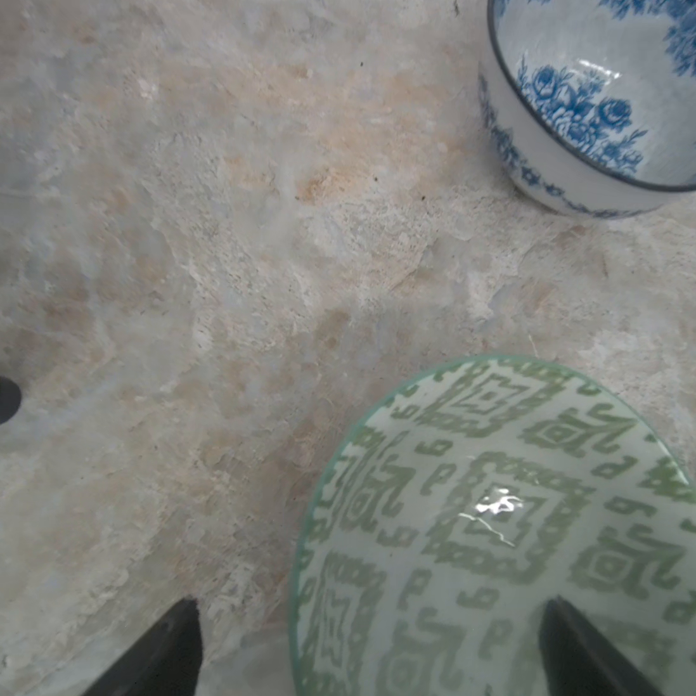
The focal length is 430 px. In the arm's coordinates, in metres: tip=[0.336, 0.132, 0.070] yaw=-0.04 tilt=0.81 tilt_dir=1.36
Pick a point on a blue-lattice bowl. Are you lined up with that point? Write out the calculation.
Blue-lattice bowl: at (617, 99)
Where the gripper would land if it went straight down: (347, 603)
Error right in the picture: about 0.133 m
Error up in the picture: about 0.210 m
Picture right, in the arm's axes = (cos(yaw), sin(yaw)) = (cos(-0.04), sin(-0.04)) = (0.999, -0.040)
Picture up, in the arm's axes = (-sin(yaw), cos(yaw)) = (0.040, 0.999)
Move = error right * picture right + error up * picture up = 0.133 * (0.999, -0.040) + 0.210 * (0.040, 0.999) = (0.141, 0.204) m
Goal = tip + move = (0.336, 0.132) + (0.141, 0.204) = (0.477, 0.336) m
Length of the move = sqrt(0.141^2 + 0.204^2) = 0.248 m
Lined up (within 0.02 m)? 0.248 >= 0.02, so no
